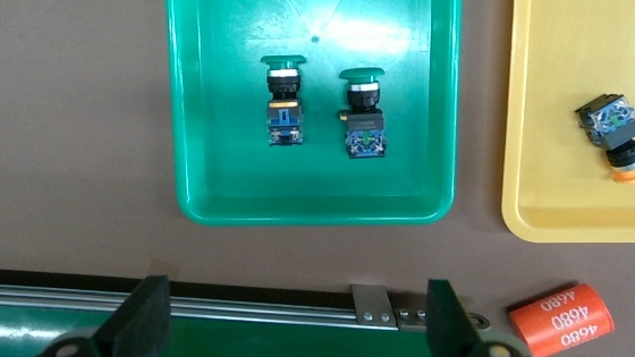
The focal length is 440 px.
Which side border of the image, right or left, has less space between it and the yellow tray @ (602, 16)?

Right

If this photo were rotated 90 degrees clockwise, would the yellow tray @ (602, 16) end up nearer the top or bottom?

Bottom

